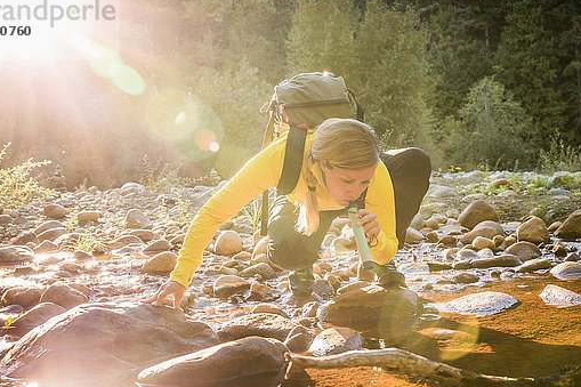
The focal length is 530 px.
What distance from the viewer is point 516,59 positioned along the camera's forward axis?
91.5 ft

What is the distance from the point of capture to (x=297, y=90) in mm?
3291

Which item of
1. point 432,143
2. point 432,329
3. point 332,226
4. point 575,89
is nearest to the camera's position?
point 432,329

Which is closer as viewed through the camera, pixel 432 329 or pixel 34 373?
pixel 34 373

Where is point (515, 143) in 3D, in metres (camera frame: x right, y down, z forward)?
(9.24, -2.06, 21.81)

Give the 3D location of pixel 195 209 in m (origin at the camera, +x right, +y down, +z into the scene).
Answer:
(-1.43, 0.24, 7.96)

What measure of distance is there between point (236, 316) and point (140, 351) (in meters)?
0.76

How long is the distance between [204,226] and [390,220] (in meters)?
1.13

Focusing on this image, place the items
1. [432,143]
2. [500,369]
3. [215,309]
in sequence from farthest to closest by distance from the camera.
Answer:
[432,143], [215,309], [500,369]

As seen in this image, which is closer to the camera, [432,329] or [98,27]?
[432,329]

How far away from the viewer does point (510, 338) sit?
244 centimetres

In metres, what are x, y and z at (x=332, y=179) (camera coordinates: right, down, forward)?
(0.21, -0.07, 2.64)

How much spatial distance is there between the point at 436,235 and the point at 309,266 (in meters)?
2.20

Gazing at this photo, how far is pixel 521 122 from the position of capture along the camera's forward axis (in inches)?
953

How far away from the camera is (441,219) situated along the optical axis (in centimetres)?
640

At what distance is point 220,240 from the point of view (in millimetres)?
5241

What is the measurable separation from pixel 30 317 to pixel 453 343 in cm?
226

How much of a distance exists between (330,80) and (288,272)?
1.65m

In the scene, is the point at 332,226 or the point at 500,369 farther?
the point at 332,226

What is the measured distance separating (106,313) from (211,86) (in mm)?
13650

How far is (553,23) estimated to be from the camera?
30.2m

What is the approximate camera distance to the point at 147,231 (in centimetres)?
622

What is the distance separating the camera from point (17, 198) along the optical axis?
8.85 m
